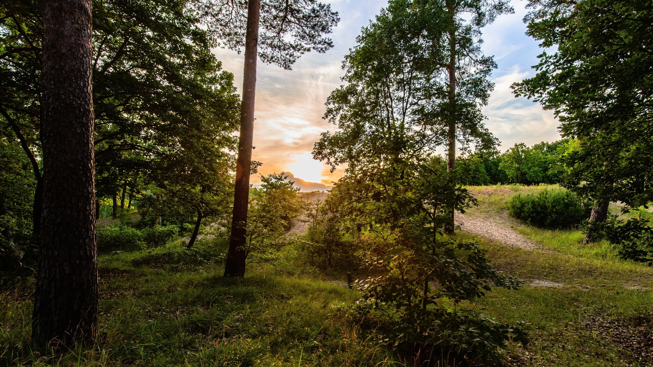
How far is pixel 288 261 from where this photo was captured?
39.0 feet

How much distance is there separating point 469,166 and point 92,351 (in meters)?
5.53

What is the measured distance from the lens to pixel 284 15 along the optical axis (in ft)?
25.9

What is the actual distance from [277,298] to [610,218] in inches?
309

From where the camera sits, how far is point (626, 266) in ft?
31.6

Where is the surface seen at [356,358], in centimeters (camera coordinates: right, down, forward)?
(42, 244, 317)

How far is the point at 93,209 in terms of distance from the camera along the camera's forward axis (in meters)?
3.10

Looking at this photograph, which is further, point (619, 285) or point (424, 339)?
point (619, 285)

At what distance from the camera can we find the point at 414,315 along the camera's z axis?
138 inches

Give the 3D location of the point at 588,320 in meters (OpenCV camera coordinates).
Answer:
(6.27, 3.27, 5.43)

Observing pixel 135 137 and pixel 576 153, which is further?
pixel 135 137

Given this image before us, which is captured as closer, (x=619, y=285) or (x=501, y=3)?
(x=619, y=285)

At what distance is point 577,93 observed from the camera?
15.5ft

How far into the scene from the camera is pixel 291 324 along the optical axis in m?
4.06

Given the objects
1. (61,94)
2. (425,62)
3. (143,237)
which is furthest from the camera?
(143,237)

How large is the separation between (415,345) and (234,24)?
10.4m

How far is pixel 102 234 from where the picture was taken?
542 inches

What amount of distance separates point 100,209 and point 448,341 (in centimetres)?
3614

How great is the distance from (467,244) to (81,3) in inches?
258

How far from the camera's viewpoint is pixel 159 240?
49.5 ft

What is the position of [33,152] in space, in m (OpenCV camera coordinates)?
(-12.73, -1.37, 9.89)

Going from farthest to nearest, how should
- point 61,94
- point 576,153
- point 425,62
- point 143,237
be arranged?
point 143,237, point 425,62, point 576,153, point 61,94

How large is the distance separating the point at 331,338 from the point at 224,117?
8003 millimetres
